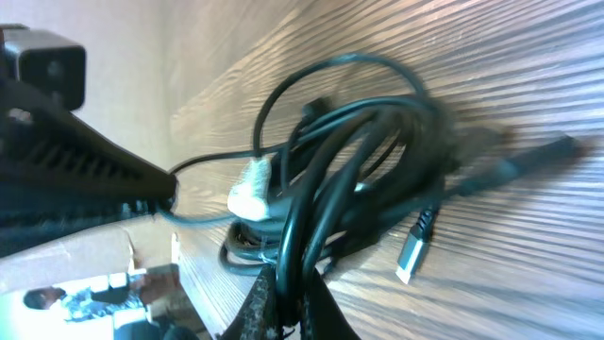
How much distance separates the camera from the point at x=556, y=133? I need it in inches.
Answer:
Roughly 4.1 inches
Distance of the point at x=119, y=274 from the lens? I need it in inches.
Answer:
Roughly 29.9 inches
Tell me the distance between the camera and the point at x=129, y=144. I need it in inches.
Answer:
Roughly 29.0 inches
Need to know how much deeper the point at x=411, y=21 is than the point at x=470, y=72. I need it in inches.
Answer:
Roughly 0.9 inches
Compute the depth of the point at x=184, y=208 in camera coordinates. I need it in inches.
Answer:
Roughly 25.4 inches
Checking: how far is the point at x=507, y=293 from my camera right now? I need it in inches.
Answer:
Roughly 4.8 inches
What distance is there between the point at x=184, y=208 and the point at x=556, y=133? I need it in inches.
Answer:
Roughly 25.2 inches
